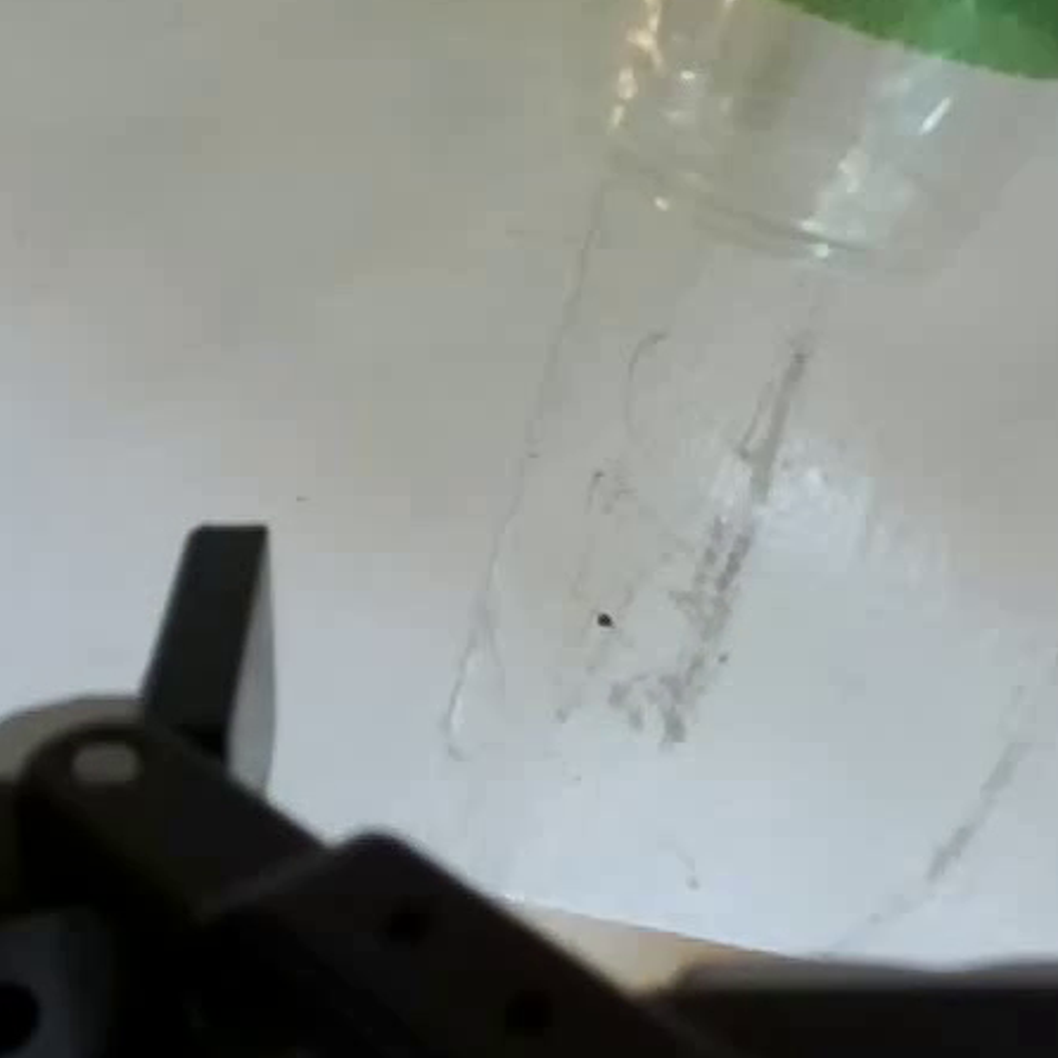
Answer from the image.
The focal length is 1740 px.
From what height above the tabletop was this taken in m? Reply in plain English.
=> The camera is at 0.252 metres.
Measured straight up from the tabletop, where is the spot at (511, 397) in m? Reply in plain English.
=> Its height is 0.000 metres.
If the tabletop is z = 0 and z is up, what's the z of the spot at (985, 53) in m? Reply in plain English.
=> Its height is 0.054 metres.
